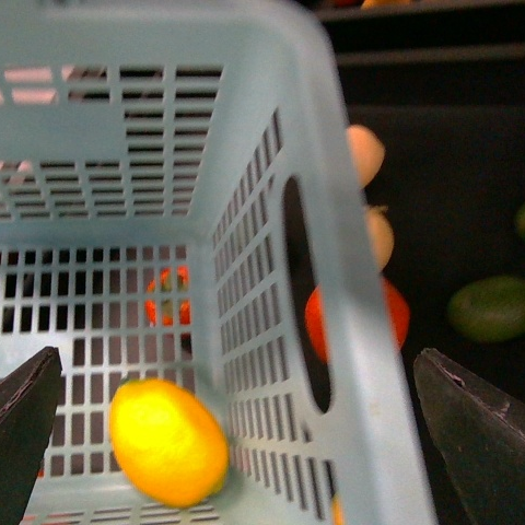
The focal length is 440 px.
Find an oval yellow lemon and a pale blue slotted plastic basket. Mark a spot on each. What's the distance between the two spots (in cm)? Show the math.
Oval yellow lemon: pixel (168, 442), depth ~ 26.5 cm
Pale blue slotted plastic basket: pixel (364, 328), depth ~ 15.2 cm
Offset in the image plane ~ 11.4 cm
Depth offset = 26.5 - 15.2 = 11.3 cm
Distance = sqrt(offset in the image plane**2 + depth offset**2) = sqrt(11.4**2 + 11.3**2) = 16.1 cm
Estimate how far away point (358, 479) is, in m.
0.145
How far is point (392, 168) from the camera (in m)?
0.533
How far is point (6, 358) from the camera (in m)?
0.326
